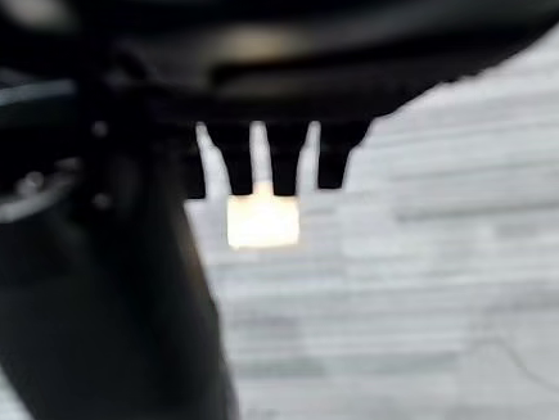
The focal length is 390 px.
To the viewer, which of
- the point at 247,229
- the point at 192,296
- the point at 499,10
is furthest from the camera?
the point at 247,229

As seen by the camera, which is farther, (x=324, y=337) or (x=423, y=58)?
(x=324, y=337)

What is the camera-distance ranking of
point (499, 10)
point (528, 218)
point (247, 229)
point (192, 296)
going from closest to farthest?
point (499, 10)
point (192, 296)
point (247, 229)
point (528, 218)

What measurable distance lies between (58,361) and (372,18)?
77 millimetres

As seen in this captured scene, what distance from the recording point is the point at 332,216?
67.1 centimetres

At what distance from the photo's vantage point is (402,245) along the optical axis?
640mm

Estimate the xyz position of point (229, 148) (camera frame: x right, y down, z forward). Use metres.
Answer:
(-0.016, -0.020, 0.124)

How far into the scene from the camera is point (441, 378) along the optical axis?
586 mm

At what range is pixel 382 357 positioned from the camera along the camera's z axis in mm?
604

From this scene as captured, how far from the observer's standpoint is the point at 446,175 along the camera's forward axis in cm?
65.9

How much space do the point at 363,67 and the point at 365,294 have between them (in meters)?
0.60

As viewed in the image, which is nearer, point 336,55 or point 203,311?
point 336,55

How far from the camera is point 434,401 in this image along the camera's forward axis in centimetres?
58.0

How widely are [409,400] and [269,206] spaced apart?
0.55 metres

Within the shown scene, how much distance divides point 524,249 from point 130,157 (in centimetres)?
68.7

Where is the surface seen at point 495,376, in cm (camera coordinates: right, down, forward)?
(31.5, 24.3, 57.7)

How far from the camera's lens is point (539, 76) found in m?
0.68

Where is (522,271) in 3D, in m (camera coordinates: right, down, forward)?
(0.376, 0.095, 0.605)

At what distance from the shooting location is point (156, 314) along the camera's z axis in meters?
0.07

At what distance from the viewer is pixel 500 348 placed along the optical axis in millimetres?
584

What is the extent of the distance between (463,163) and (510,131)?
100mm

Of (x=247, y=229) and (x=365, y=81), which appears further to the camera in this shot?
(x=247, y=229)

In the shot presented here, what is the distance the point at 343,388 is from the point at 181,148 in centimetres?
59.1
